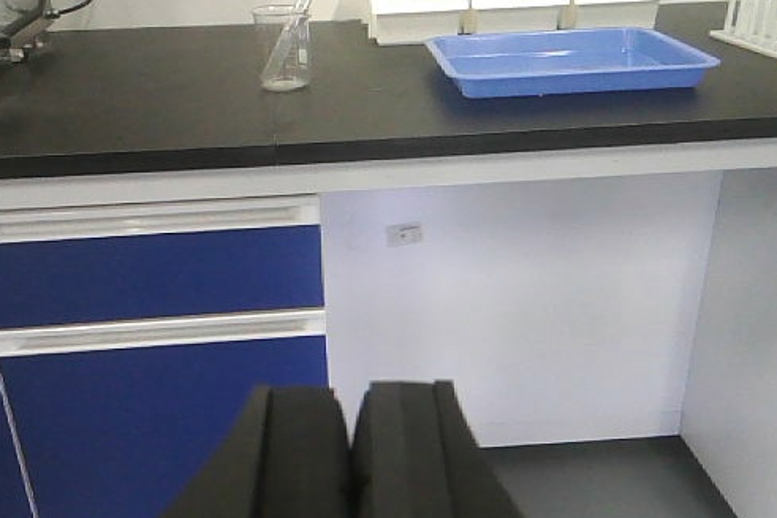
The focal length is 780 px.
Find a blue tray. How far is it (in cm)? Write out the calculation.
Position in the image: (659, 68)
Edge pixels: (440, 68), (705, 55)
Size in pixels = sqrt((705 - 440)**2 + (68 - 55)**2) = 265 px
Physical size ~ 32.4 cm
Depth = focal length * physical size / size in pixels = 780 * 32.4 / 265 = 95.4 cm
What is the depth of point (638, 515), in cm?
132.7
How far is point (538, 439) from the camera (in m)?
1.47
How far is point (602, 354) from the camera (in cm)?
139.5
